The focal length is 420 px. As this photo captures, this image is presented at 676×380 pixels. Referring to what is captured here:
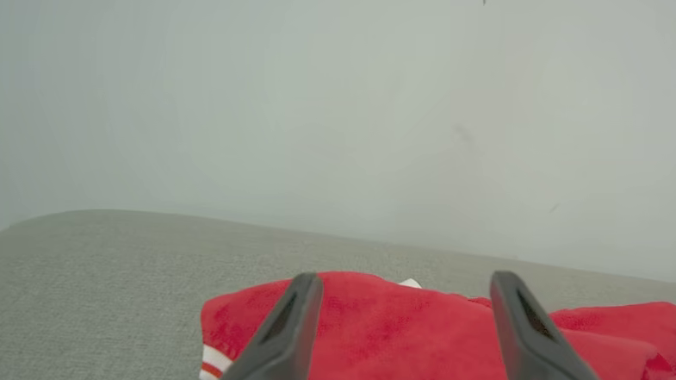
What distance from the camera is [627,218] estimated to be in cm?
60.0

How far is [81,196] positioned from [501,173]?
0.596m

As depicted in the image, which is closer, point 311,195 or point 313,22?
point 313,22

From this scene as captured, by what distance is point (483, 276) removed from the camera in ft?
1.231

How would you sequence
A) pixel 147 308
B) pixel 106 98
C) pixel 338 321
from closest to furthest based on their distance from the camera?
pixel 338 321
pixel 147 308
pixel 106 98

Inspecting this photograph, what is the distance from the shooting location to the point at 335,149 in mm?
590

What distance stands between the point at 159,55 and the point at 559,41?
0.497 meters

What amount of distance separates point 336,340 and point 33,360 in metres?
0.180

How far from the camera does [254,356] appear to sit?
7.8cm

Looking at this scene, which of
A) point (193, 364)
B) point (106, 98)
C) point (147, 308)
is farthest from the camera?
point (106, 98)

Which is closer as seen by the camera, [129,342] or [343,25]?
[129,342]

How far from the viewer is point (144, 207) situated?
641mm

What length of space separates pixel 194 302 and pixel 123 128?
386 millimetres

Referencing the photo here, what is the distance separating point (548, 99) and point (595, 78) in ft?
0.213

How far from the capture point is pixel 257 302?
20.5 cm

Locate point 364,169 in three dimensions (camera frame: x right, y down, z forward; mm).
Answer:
(37, -28, 598)

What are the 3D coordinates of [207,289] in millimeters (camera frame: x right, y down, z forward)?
(-93, 73, 315)

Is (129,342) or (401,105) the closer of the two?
(129,342)

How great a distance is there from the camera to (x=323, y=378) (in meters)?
0.174

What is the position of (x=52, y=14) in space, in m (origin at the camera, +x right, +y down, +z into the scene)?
(-0.337, -0.208, 0.552)

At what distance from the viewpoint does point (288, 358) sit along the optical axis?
7.7 centimetres

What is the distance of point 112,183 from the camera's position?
0.632 meters

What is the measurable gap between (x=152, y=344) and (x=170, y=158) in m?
0.394
